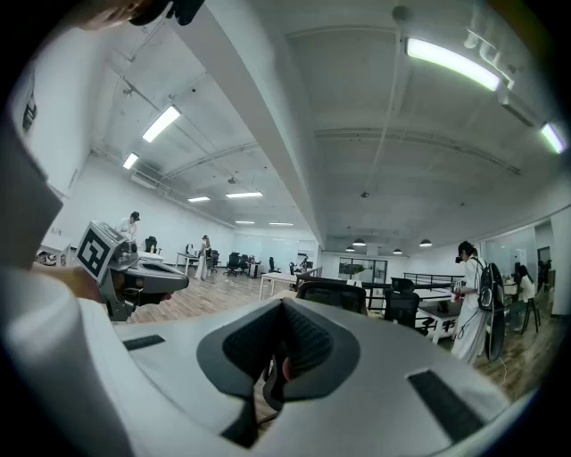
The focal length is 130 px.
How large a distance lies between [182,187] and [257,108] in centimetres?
602.0

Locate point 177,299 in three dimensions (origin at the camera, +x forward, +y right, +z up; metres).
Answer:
(2.252, -2.314, -1.559)

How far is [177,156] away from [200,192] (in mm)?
2699

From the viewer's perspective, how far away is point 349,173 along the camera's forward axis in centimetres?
306.4

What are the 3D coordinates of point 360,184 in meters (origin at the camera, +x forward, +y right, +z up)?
(3.387, 2.124, 1.208)

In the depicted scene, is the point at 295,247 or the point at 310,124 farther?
the point at 295,247

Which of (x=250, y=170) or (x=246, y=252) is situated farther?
(x=246, y=252)

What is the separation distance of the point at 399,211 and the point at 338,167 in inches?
142.10

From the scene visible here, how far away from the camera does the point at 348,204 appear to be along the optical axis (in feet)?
15.201

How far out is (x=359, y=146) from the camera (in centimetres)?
220.7

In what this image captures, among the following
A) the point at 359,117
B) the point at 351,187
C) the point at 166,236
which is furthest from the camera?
the point at 166,236

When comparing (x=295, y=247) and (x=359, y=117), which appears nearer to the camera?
(x=359, y=117)

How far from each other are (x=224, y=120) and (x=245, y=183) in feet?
8.415

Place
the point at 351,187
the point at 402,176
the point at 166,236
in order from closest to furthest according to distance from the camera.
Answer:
the point at 402,176 → the point at 351,187 → the point at 166,236

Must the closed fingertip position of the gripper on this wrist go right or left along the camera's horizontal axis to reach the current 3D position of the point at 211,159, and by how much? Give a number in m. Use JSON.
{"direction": "left", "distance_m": 1.852}

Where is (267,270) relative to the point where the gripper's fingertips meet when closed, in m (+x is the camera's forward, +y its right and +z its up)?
(6.124, -0.843, -2.025)

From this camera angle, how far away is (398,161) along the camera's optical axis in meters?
2.249

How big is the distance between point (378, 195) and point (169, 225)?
8.101 m

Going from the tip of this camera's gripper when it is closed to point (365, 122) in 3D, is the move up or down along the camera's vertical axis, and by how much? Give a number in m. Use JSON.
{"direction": "up", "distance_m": 1.717}

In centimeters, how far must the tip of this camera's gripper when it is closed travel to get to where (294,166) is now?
136.6

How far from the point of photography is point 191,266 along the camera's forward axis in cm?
557.4

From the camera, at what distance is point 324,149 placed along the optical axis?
2.475 m

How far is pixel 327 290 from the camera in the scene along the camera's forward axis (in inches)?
21.22

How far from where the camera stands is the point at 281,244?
20.825ft

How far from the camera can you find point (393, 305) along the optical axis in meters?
1.277

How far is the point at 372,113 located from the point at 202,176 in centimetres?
487.6

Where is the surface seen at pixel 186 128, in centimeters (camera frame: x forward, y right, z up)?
(201.5, -200.0, 201.1)
